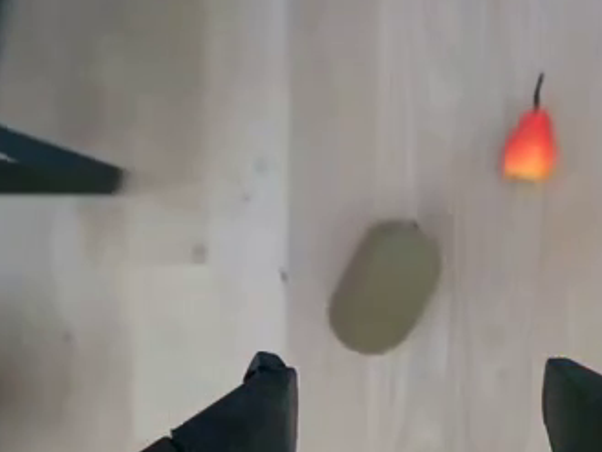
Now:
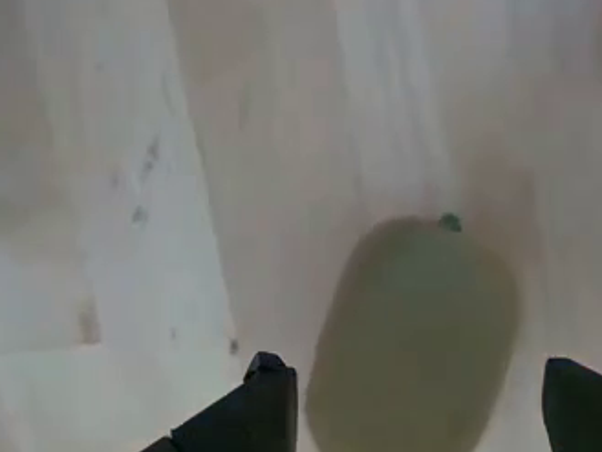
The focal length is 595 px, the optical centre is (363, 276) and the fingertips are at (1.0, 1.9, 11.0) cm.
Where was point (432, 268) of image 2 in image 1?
[404, 244]
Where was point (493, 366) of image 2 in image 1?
[424, 295]
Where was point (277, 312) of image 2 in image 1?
[312, 259]
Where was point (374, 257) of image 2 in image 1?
[375, 237]
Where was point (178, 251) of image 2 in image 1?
[263, 219]
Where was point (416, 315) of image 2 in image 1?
[393, 264]
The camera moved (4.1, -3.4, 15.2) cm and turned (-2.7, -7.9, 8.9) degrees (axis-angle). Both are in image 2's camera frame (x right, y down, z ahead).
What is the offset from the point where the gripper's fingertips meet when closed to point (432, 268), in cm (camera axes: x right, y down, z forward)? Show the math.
Match in image 1: (404, 244)
Lens distortion: small
With the camera's turn undone = (404, 244) rotated by (2.7, 7.9, -8.9) degrees = (480, 202)
Disparity in y = 202 - 268 = -66 px
Pixels from centre = 202 - 276 = -74 px
Depth = (focal length * move down - pixels from centre * move ahead) / disparity = (595 * (-3.4) - (-74) * 15.2) / (-66) = (-2023 - (-1124.8)) / (-66) = -898.2 / (-66) = 13.6 cm
Right of the camera = (x - centre x) * depth / focal length = (432 - 363) * 13.6 / 595 = 1.6 cm
Down from the camera = (y - centre y) * depth / focal length = (268 - 276) * 13.6 / 595 = -0.2 cm
From the fingertips = (right, down, depth) - fingertips = (1.6, -0.2, 13.6) - (1.0, 1.9, 11.0) = (0.6, -2.1, 2.6) cm
Between the fingers? no
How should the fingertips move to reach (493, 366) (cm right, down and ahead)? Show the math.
Match in image 1: (424, 295)
Lens distortion: small
With the camera's turn undone = (424, 295) rotated by (2.7, 7.9, -8.9) degrees = (508, 251)
Disparity in y = 251 - 366 = -115 px
Pixels from centre = 251 - 276 = -25 px
Depth = (focal length * move down - pixels from centre * move ahead) / disparity = (595 * (-3.4) - (-25) * 15.2) / (-115) = (-2023 - (-380)) / (-115) = -1643 / (-115) = 14.3 cm
Right of the camera = (x - centre x) * depth / focal length = (493 - 363) * 14.3 / 595 = 3.1 cm
Down from the camera = (y - centre y) * depth / focal length = (366 - 276) * 14.3 / 595 = 2.2 cm
From the fingertips = (right, down, depth) - fingertips = (3.1, 2.2, 14.3) - (1.0, 1.9, 11.0) = (2.1, 0.3, 3.3) cm
Between the fingers? no
